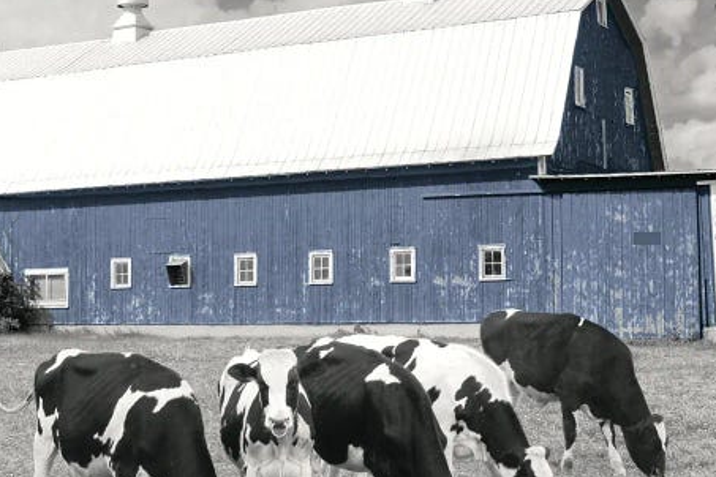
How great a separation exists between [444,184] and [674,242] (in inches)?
236

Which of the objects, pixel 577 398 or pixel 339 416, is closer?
pixel 339 416

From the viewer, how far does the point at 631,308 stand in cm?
2817

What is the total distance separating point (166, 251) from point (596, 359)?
22.8 metres

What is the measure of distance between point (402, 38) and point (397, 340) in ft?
74.6

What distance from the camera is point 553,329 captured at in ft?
45.0

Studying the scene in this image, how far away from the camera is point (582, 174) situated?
30542 mm

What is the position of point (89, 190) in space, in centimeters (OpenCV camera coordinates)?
(-810, -146, 3546)

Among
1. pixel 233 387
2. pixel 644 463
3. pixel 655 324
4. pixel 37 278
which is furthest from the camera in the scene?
pixel 37 278

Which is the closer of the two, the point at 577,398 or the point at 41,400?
the point at 41,400

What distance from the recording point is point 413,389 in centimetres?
908

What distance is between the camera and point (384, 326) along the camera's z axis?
3096 centimetres

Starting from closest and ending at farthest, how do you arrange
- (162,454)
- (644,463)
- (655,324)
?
(162,454)
(644,463)
(655,324)

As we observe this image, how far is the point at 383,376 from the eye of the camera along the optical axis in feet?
30.2

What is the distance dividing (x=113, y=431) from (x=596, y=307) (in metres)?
21.3

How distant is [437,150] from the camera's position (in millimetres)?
30437

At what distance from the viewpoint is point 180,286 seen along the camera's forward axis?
111ft

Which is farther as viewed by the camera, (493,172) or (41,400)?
(493,172)

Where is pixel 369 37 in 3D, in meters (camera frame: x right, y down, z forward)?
(0.30, -5.68, 33.77)

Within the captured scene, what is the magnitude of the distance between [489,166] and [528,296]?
3.41 metres

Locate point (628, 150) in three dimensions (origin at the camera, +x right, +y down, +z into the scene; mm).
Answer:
(7814, -2534, 35091)

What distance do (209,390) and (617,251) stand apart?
12.9 m

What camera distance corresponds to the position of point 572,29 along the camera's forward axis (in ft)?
102
